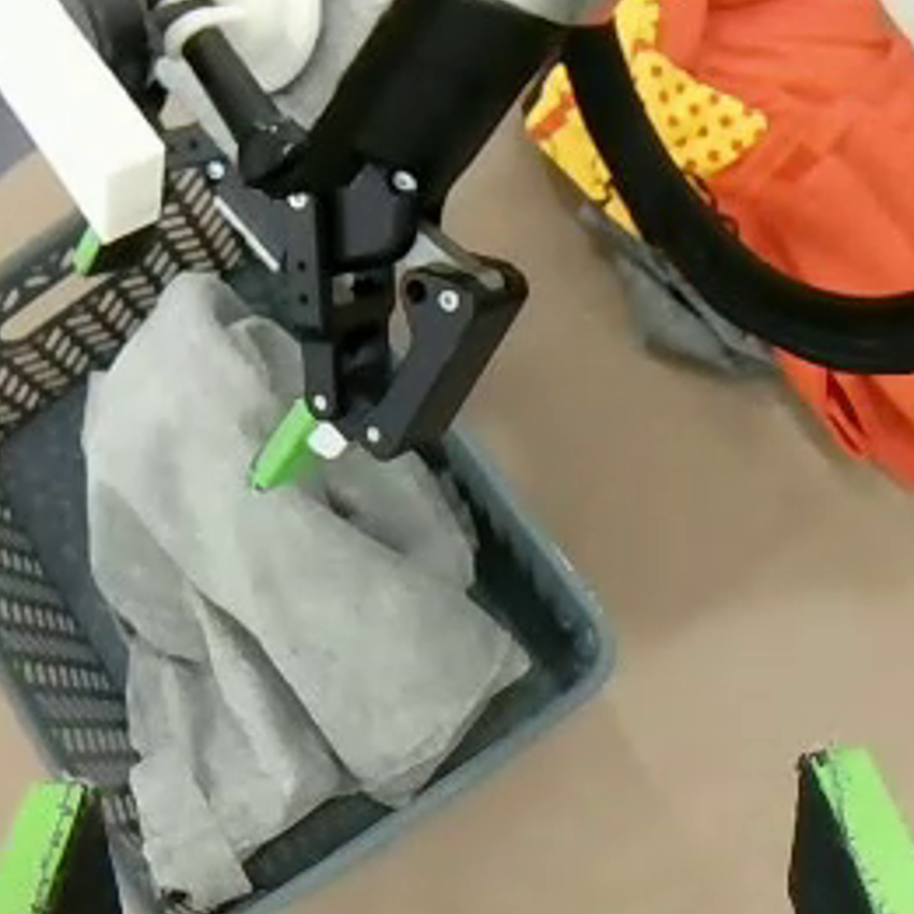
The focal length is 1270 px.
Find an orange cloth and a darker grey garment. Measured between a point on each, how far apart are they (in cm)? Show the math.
Orange cloth: pixel (863, 190), depth ≈ 55.1 cm
Darker grey garment: pixel (316, 656), depth ≈ 53.5 cm
Difference across the image ≈ 32.1 cm
Depth difference = 55.1 − 53.5 = 1.6 cm
Distance = √(difference across the image² + depth difference²) = √(32.1² + 1.6²) = 32.1 cm
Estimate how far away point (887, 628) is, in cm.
58.7
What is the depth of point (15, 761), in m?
0.630
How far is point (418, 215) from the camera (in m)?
0.320
